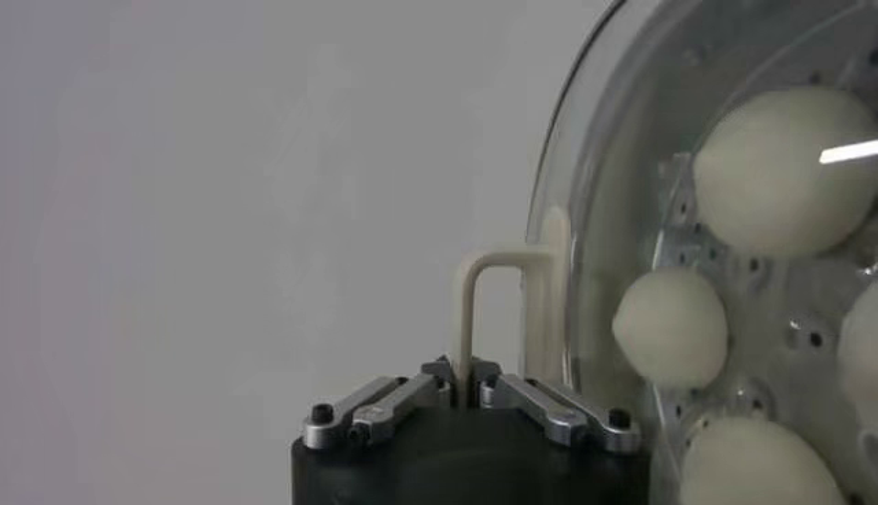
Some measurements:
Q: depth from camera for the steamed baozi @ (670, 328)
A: around 26.8 centimetres
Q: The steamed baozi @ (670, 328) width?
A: around 6.6 centimetres
